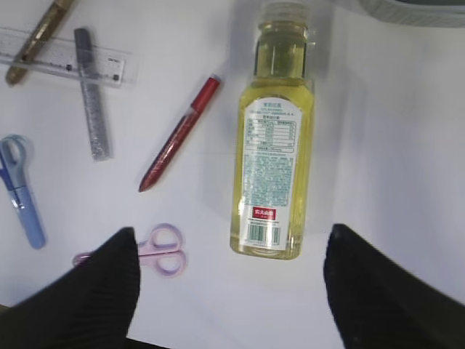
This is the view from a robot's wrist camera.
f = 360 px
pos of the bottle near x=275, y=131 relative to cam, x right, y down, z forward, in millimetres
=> 31, -22, 268
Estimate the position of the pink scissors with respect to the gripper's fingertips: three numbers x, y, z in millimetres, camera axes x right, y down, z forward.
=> -80, 70, 245
